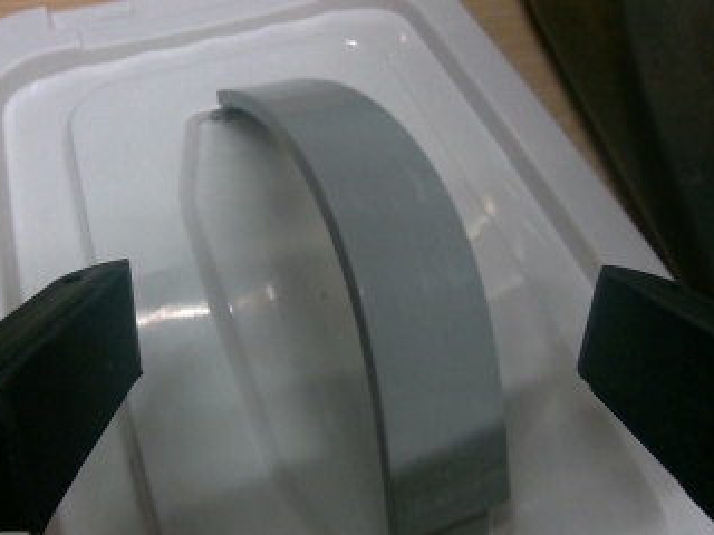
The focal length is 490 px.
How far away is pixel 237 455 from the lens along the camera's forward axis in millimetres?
111

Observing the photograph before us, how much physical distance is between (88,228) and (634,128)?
0.576 ft

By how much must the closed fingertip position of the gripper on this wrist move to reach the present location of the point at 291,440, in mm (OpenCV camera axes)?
(-15, 34, 0)

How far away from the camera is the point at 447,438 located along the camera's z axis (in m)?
0.073

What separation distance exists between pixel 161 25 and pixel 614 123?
0.519ft

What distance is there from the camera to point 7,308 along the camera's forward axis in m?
0.116

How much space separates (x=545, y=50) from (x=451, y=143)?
2.35 inches

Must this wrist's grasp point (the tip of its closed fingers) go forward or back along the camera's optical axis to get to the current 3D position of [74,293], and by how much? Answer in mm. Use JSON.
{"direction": "back", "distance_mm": 42}

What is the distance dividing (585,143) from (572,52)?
0.039 metres

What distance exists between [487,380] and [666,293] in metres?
0.031

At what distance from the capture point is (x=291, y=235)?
0.420 ft

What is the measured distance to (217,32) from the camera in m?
0.165

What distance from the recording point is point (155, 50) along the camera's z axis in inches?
6.21

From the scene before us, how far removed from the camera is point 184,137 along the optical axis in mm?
144

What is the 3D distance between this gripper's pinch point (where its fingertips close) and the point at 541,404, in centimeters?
4.9

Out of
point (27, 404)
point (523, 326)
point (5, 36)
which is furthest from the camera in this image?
point (5, 36)

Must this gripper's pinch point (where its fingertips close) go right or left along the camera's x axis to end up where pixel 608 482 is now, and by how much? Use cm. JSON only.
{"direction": "right", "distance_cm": 5.2}

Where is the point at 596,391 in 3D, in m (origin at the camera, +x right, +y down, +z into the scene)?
(0.042, 0.022, 0.090)

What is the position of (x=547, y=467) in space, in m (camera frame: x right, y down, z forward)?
(0.045, 0.047, 0.119)

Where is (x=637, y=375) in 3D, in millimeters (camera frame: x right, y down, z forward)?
(44, 17, 80)

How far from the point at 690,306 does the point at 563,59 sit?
0.134 metres

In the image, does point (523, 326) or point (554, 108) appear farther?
point (554, 108)

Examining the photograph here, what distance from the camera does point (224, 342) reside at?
4.24 inches

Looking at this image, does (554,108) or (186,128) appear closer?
(186,128)

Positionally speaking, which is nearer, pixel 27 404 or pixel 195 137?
pixel 27 404

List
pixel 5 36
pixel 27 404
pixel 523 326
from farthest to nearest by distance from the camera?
pixel 5 36 → pixel 523 326 → pixel 27 404

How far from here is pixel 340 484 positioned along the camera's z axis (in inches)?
3.93
